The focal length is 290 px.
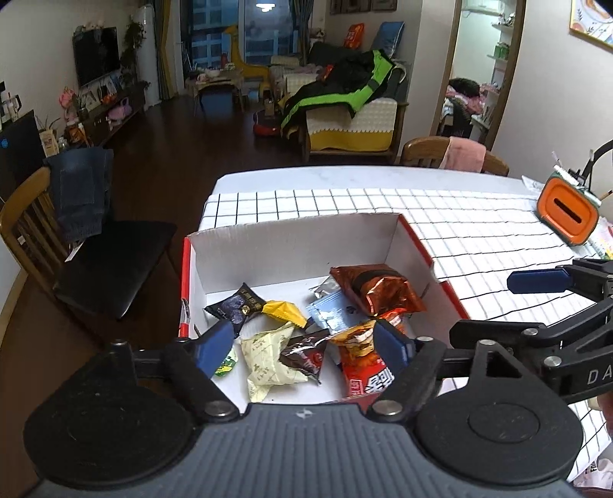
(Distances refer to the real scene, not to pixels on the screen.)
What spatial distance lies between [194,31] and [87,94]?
2.132 metres

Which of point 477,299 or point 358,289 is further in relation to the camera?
point 477,299

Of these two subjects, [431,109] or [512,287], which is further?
[431,109]

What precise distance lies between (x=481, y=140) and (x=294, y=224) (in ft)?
10.642

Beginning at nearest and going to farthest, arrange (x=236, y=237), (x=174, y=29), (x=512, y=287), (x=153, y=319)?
(x=512, y=287), (x=236, y=237), (x=153, y=319), (x=174, y=29)

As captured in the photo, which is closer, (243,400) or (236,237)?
(243,400)

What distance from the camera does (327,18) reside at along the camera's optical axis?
316.6 cm

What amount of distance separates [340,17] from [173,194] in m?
3.140

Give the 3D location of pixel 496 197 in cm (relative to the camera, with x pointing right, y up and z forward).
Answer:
(51.7, 15.4, 63.0)

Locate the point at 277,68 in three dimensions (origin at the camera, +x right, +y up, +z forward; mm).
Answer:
(-362, 2707, 3530)

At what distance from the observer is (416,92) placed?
6.021 feet

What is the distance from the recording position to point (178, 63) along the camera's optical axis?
343.8 centimetres

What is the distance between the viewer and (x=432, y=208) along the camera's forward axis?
1.844ft

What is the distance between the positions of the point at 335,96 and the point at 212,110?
2.120m

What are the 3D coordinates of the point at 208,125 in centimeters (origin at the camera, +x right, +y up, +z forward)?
(-100.9, 138.9, 273.8)

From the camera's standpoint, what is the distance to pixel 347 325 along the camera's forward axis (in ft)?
0.989

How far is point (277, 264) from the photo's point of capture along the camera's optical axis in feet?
1.242

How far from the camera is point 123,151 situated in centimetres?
233.5

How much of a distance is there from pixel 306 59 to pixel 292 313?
4447mm

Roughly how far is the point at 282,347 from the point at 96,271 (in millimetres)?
815

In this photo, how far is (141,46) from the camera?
2785 millimetres

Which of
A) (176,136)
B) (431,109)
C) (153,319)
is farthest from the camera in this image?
(176,136)

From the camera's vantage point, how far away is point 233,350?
313 mm
